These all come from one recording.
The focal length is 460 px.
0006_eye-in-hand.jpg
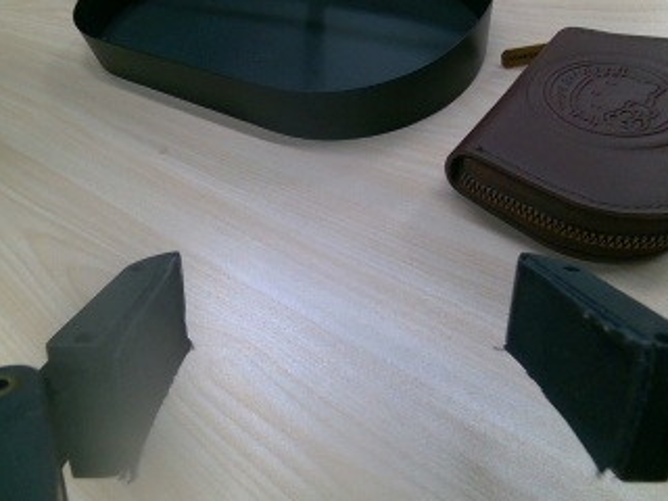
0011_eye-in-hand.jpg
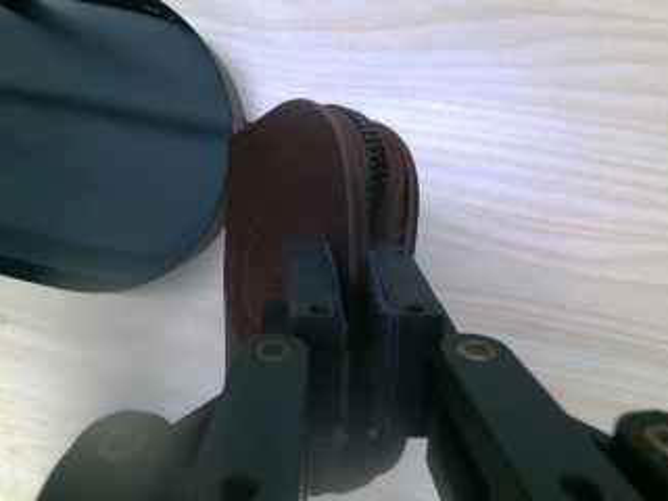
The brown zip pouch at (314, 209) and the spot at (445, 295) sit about 15.5 centimeters from each other.
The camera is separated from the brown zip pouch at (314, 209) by 10.7 centimeters.
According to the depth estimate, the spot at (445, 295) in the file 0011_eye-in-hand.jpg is 24.4 centimeters from the camera.
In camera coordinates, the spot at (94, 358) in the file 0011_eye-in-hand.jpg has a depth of 25.5 centimeters.
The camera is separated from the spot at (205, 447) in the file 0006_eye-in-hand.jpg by 15.1 centimeters.
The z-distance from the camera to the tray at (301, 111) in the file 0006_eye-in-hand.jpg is 22.0 centimeters.
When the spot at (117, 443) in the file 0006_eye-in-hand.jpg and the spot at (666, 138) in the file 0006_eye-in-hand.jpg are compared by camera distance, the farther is the spot at (666, 138) in the file 0006_eye-in-hand.jpg.
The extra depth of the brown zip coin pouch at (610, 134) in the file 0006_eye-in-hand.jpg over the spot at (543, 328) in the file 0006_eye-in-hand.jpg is 7.9 centimeters.
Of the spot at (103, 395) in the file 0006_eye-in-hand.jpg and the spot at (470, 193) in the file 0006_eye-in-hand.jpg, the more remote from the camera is the spot at (470, 193) in the file 0006_eye-in-hand.jpg.
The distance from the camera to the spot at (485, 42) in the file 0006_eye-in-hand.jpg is 24.1 centimeters.
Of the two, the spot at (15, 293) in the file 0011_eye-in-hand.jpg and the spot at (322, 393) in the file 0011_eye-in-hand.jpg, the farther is the spot at (15, 293) in the file 0011_eye-in-hand.jpg.
